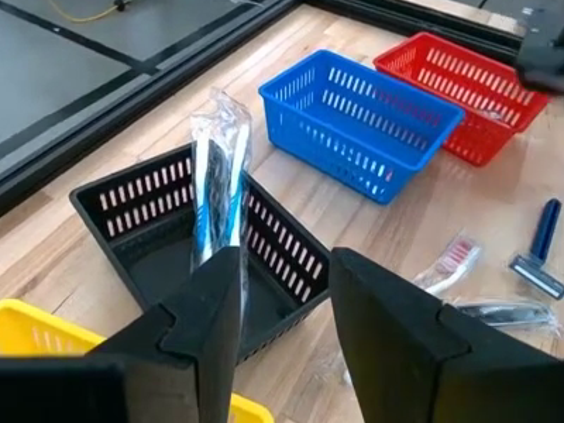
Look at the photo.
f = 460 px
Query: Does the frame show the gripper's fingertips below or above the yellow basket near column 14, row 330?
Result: Above.
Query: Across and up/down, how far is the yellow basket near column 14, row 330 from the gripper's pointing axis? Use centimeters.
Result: 13.2 cm left; 9.5 cm down.
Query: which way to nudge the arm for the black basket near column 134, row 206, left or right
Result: Left.
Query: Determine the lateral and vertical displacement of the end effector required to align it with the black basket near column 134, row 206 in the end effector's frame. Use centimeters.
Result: 9.2 cm left; 6.7 cm down.
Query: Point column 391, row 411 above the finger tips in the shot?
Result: No.
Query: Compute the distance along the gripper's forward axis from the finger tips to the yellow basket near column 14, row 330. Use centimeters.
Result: 10.2 cm.
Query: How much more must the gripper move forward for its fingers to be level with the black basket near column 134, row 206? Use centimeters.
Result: 21.0 cm.
